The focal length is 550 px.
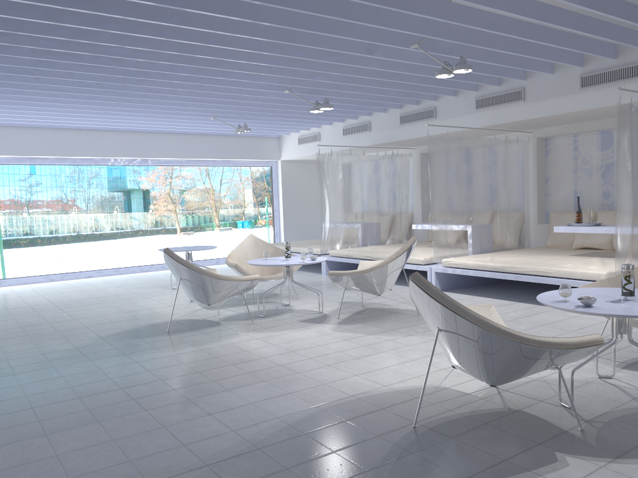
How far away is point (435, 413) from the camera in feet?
9.33

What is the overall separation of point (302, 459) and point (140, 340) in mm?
2719

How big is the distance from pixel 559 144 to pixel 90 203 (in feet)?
27.5

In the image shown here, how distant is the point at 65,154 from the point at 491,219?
661 cm

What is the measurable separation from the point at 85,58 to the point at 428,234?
588cm

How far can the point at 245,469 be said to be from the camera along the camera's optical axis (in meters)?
2.32

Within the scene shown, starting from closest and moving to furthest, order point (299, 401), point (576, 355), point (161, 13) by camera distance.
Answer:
point (576, 355), point (299, 401), point (161, 13)

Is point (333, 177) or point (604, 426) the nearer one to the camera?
point (604, 426)

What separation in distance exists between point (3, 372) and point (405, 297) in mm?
3981

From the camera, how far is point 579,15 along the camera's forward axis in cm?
461

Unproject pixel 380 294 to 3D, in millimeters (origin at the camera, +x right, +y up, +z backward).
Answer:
(580, -527, -5219)

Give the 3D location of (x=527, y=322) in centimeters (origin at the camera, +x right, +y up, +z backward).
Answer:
(181, -73, -480)

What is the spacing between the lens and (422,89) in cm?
700

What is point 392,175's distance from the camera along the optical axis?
9.12 metres

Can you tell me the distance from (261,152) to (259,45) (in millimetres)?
6055

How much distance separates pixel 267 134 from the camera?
34.5 ft

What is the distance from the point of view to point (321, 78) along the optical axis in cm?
610

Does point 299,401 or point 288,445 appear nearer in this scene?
point 288,445

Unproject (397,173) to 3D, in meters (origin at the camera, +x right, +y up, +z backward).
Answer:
(1.29, 1.09, -9.13)

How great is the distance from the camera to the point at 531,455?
2.35 metres

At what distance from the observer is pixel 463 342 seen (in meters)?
2.56

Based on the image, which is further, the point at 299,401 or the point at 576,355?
the point at 299,401

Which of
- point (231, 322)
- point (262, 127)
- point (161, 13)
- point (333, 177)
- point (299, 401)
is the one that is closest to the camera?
point (299, 401)
